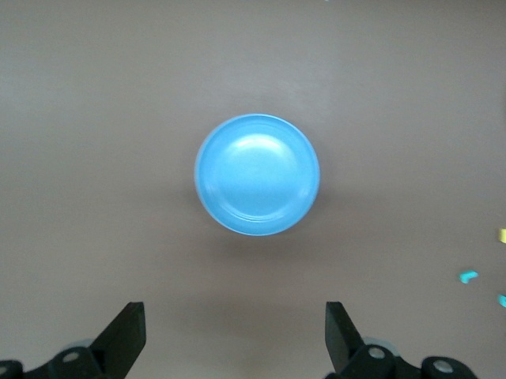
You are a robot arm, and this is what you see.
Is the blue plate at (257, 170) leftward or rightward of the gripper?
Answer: right
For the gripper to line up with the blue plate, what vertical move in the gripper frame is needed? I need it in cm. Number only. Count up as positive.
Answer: 6.9
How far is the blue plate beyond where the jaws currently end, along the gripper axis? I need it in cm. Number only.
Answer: 35.4
